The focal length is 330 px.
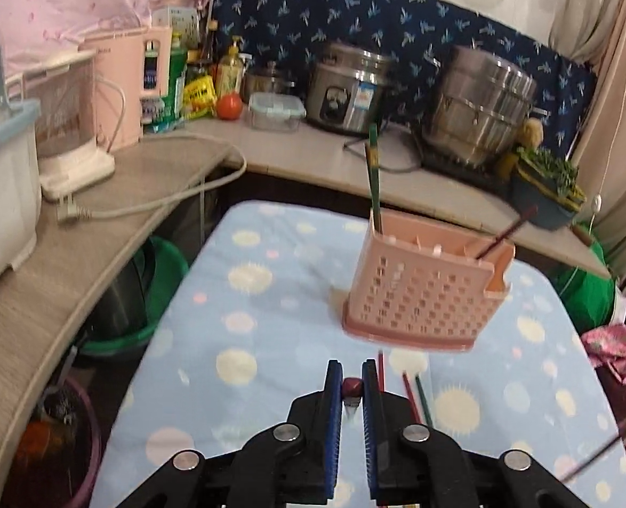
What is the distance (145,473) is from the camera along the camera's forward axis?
0.723 feet

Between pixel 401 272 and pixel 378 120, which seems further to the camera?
pixel 378 120

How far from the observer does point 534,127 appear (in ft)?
2.592

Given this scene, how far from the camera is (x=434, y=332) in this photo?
37.7 centimetres

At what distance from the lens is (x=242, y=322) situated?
382 millimetres

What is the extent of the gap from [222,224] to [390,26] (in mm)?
895

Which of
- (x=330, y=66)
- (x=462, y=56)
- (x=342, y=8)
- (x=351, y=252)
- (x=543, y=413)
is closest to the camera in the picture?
(x=543, y=413)

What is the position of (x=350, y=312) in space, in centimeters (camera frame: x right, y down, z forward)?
(4.5, 7.0, 38.9)

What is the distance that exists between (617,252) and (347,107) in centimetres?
129.7

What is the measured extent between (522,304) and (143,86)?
86.5 cm

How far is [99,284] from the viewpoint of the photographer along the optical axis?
305mm

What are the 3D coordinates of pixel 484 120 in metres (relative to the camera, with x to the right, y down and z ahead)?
(0.421, -0.350, 0.700)

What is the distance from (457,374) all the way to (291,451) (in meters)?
0.361

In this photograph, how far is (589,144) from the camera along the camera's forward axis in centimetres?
83.5

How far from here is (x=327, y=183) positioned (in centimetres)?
65.6

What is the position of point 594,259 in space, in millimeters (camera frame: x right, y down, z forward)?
(820, -6, 701)

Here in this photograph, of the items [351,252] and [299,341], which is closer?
[299,341]

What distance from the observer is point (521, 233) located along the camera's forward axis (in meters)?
0.671

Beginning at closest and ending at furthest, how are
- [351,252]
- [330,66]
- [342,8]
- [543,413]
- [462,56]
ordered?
1. [543,413]
2. [351,252]
3. [462,56]
4. [330,66]
5. [342,8]

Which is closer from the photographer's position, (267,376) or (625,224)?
(267,376)

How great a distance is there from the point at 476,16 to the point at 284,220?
0.989 meters

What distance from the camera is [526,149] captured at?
830 millimetres

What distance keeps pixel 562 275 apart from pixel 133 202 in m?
1.157
